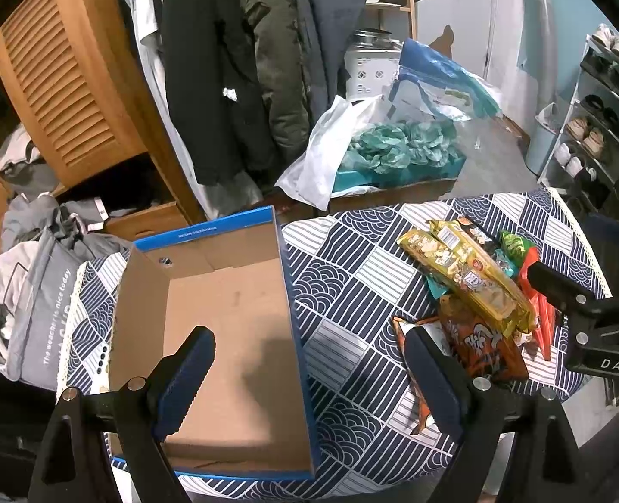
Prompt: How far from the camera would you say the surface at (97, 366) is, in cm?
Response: 32.3cm

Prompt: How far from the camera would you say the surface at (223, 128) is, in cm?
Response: 50.4cm

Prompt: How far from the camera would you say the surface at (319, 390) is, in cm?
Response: 29.1cm

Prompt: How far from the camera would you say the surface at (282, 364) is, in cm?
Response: 31.7cm

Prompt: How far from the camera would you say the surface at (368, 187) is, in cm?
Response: 53.5cm

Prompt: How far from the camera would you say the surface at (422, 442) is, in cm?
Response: 22.8cm

